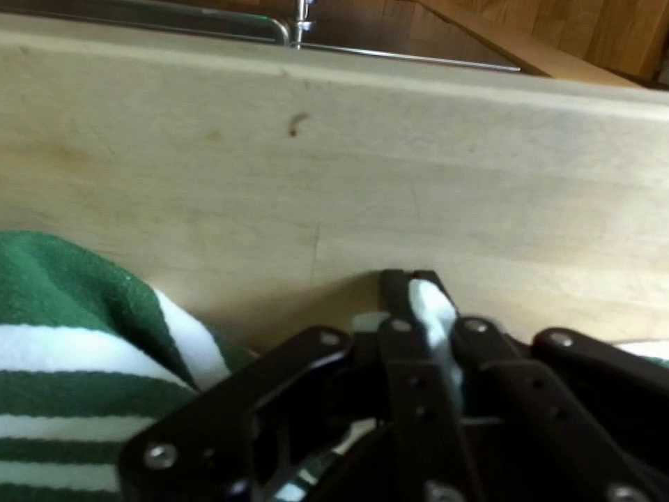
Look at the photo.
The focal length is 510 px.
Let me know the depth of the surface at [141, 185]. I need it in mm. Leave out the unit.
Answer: 154
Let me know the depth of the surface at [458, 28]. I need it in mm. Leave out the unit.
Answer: 503
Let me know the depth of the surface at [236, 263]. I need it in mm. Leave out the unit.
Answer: 168
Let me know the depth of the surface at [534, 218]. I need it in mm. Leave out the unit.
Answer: 161
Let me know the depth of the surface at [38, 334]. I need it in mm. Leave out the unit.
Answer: 128
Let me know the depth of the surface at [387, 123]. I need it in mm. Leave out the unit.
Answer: 146
